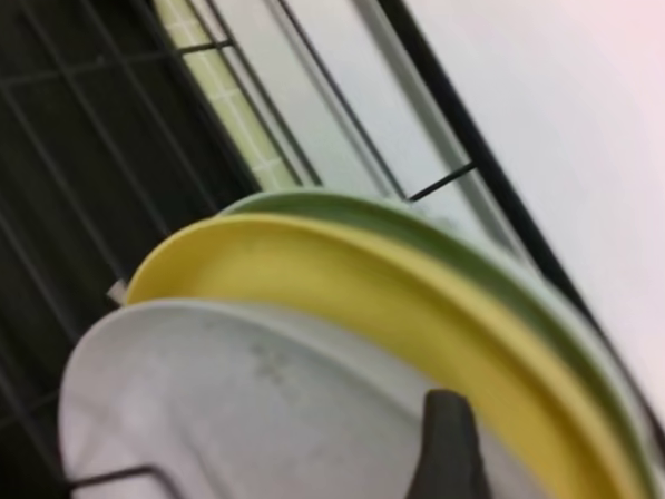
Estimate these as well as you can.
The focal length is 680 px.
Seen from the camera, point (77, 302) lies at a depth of 0.295 m.
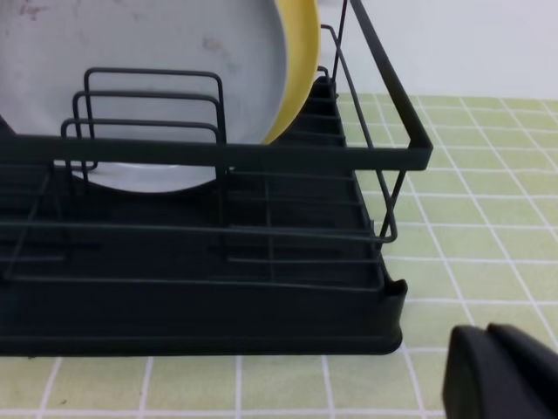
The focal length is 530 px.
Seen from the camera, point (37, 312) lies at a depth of 0.312 m.
